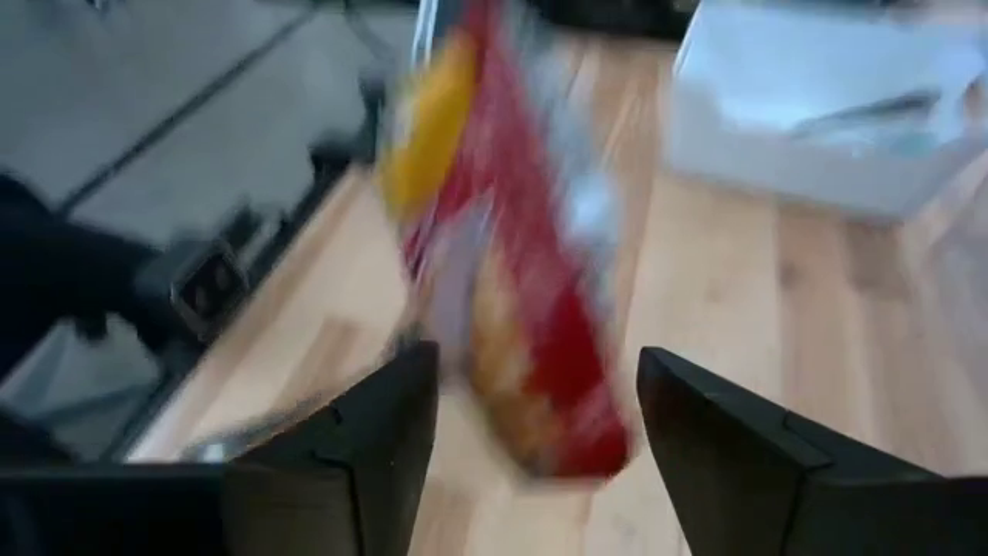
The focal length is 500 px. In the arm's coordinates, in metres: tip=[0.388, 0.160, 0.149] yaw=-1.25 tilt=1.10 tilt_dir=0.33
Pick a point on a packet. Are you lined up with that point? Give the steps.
Packet: pixel (510, 264)
Going straight down, the gripper lands at: (542, 366)
Gap right in the picture ≈ -0.007 m
Gap up in the picture ≈ 0.007 m
Picture right, in the arm's axes = (cos(yaw), sin(yaw)) = (cos(-1.25), sin(-1.25)) = (0.315, -0.949)
Picture up, in the arm's axes = (-sin(yaw), cos(yaw)) = (0.949, 0.315)
Move = gap right * picture right + gap up * picture up = -0.007 * (0.315, -0.949) + 0.007 * (0.949, 0.315) = (0.004, 0.009) m
New position = tip + move = (0.388, 0.160) + (0.004, 0.009) = (0.392, 0.169) m
Length of the move = sqrt(0.004^2 + 0.009^2) = 0.010 m
Lined up (within 0.02 m)? 0.010 < 0.02, so yes
